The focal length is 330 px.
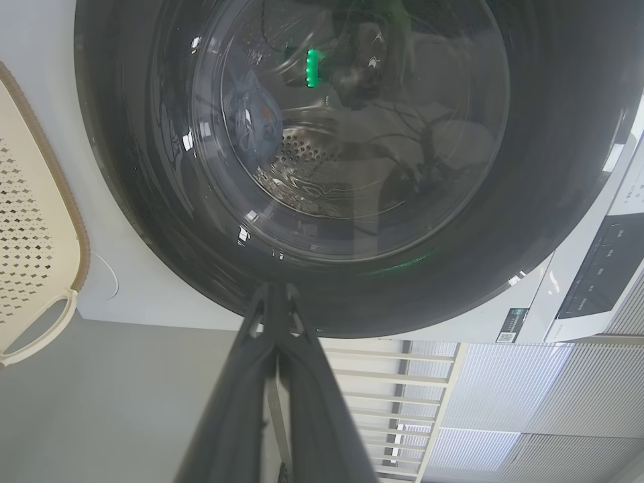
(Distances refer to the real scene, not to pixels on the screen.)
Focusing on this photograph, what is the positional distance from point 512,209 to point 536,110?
8.6 centimetres

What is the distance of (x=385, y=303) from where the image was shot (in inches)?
14.52

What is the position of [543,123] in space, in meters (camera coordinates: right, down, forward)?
(0.181, -0.097, 0.283)

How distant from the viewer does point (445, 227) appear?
0.34 metres

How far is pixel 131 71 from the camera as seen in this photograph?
25.8cm

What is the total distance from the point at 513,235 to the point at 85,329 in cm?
64.5

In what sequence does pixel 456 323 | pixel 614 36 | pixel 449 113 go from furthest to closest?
1. pixel 456 323
2. pixel 449 113
3. pixel 614 36

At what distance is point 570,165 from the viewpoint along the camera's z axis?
0.942ft

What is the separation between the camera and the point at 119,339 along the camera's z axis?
0.62 meters

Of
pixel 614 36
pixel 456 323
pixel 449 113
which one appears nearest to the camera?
pixel 614 36

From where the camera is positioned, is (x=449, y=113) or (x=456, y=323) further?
(x=456, y=323)

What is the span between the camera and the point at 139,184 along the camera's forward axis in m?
0.31

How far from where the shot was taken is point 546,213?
30.9 cm

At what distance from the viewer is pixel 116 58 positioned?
0.823 feet

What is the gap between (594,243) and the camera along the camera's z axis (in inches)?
13.86

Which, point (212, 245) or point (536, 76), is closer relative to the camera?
point (536, 76)

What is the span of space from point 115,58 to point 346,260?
0.953ft

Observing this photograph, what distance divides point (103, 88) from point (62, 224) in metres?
0.20

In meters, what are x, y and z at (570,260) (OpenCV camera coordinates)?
(0.257, 0.020, 0.364)

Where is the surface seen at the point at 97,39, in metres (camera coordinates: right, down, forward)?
(-0.183, -0.166, 0.243)

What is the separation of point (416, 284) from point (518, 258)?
96 mm

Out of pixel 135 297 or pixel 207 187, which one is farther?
pixel 135 297

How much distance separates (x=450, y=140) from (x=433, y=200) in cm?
5.9
